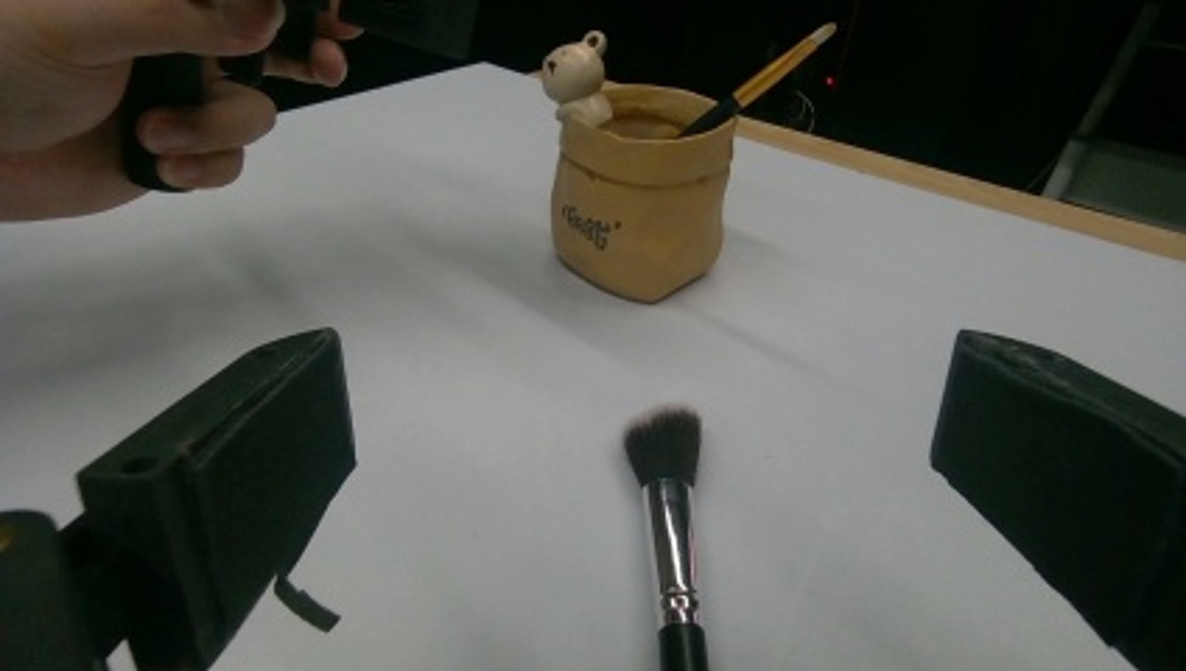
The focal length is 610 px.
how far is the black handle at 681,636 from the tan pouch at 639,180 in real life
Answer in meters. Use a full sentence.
The straight-line distance between the tan pouch at 639,180 and the black handle at 681,636 is 0.167 meters.

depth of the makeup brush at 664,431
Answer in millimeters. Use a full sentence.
In this image, the depth of the makeup brush at 664,431 is roughly 198 millimeters.

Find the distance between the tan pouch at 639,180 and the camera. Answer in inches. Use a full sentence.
The tan pouch at 639,180 is at a depth of 9.7 inches.

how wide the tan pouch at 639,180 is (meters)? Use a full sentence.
A grasp on the tan pouch at 639,180 requires a jaw opening of about 0.076 meters.

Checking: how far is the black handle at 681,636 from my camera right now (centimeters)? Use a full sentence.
Seen from the camera, the black handle at 681,636 lies at a depth of 15.0 centimeters.

